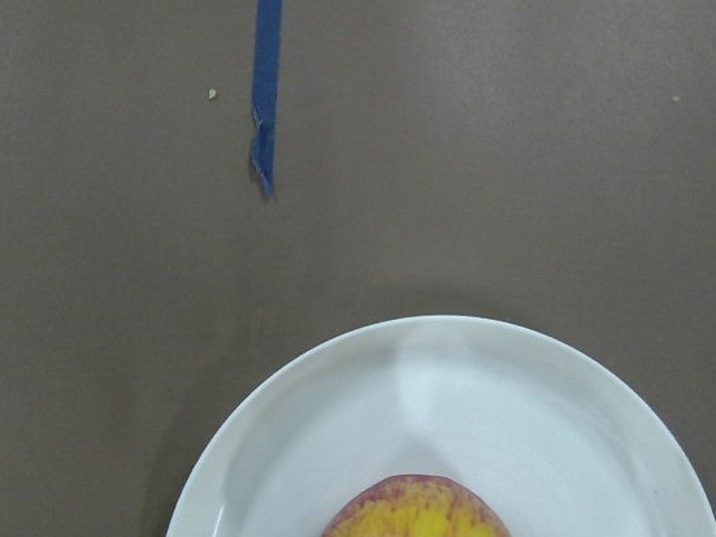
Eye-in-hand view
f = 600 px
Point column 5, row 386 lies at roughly 9 inches from the camera.
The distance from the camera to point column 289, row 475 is 8 inches.
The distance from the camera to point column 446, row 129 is 9 inches.
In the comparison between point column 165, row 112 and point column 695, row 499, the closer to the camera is point column 695, row 499.
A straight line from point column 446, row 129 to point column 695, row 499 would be 6 inches long.
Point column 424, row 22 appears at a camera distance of 9 inches.
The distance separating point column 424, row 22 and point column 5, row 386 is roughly 8 inches.
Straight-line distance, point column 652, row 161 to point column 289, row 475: 7 inches.
